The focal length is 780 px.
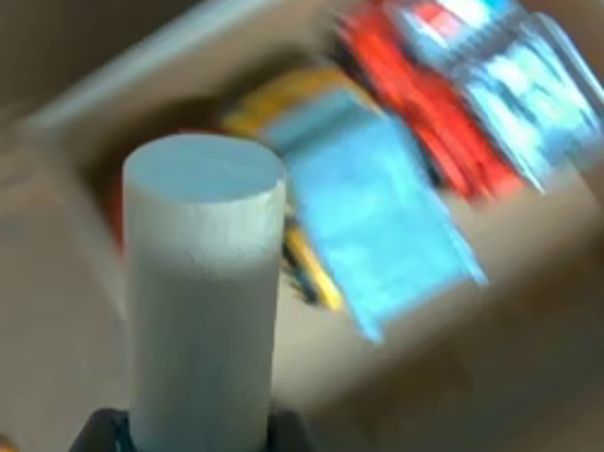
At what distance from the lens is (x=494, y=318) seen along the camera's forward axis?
34.7 cm

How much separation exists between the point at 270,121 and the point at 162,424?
216 mm

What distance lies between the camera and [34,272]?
13.01 inches

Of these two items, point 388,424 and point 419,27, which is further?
point 388,424

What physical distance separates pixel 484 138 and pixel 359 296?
0.235 feet

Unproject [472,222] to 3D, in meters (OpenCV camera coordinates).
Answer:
(0.071, -0.002, 0.351)

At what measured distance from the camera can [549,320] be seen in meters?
0.35

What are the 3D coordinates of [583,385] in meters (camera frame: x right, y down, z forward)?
(0.114, 0.065, 0.348)

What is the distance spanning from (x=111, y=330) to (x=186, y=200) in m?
0.28

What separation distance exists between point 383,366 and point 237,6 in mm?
163

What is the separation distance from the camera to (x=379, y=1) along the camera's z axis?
30.6 cm

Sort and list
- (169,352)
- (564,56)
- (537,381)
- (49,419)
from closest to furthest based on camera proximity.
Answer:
(169,352) < (564,56) < (49,419) < (537,381)

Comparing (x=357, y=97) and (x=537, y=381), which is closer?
(x=357, y=97)

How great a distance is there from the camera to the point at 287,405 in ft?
1.10

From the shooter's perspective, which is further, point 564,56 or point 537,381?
point 537,381

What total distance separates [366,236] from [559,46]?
0.09 meters

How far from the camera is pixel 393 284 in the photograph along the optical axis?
0.898ft

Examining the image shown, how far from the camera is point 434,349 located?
343 mm

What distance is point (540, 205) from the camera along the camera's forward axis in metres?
0.35

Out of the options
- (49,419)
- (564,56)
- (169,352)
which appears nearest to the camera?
(169,352)

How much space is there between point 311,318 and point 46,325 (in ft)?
0.37

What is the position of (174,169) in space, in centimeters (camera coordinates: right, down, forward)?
(-1.2, -0.5, 7.4)

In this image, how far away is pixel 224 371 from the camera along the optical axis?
0.255 ft
